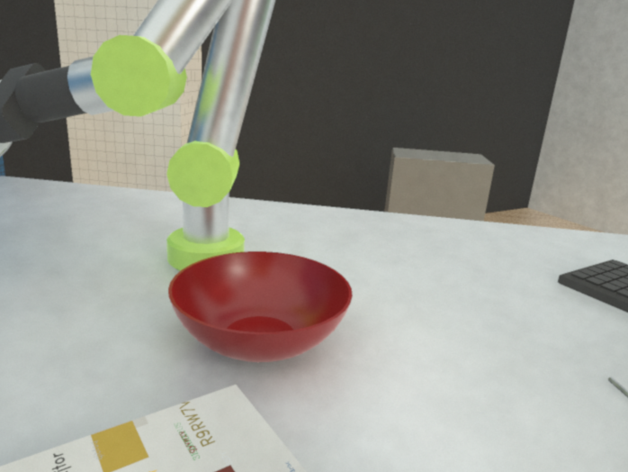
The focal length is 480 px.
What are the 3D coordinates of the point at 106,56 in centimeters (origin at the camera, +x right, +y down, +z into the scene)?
(-20.1, -17.4, 45.2)

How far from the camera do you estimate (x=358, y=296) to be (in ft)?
1.860

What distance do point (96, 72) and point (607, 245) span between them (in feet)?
2.630

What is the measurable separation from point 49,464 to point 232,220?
0.547 meters

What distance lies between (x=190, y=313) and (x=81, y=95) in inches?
10.13

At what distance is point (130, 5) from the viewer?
3.699ft

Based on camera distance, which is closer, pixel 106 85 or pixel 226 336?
pixel 226 336

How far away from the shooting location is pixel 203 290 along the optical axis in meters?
0.489

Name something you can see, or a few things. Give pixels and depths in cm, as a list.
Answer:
- bowl [259, 304]: 51.3 cm

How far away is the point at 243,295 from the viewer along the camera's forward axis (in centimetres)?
51.4

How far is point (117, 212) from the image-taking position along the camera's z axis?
2.625ft

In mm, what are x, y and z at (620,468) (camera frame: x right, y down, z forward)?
(216, 164, 346)

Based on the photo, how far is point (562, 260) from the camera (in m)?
0.726

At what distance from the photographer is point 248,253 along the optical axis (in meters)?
0.523

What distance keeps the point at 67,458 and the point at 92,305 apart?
24.4 centimetres

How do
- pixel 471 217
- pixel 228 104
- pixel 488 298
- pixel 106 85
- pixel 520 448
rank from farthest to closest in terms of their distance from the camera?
pixel 471 217
pixel 488 298
pixel 228 104
pixel 106 85
pixel 520 448

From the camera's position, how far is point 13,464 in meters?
0.276

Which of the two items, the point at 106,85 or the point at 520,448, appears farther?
the point at 106,85
